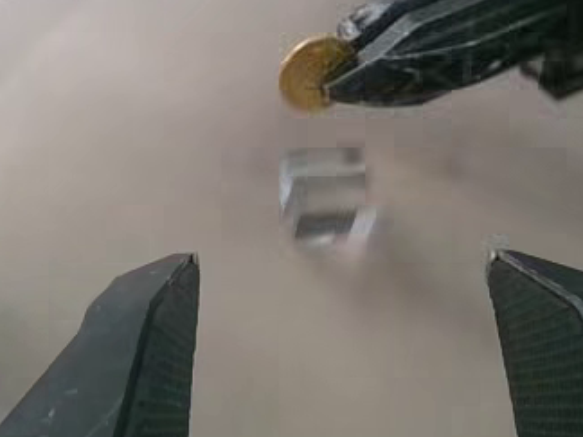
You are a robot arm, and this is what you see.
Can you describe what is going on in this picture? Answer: A dark gripper at the upper right is holding a round, gold-coloured disc above a plain, pale surface. Below it is a blurry silvery object, and two dark gripper fingers reach in from the bottom left and right. The space between those two fingers looks empty.
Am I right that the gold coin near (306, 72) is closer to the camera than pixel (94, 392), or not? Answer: no
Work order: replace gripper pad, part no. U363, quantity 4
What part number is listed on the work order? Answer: U363
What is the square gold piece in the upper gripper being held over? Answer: It's round, not square; it's over a pale surface.
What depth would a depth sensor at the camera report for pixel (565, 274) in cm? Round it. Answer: 9 cm
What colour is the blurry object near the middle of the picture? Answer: It is silvery grey.
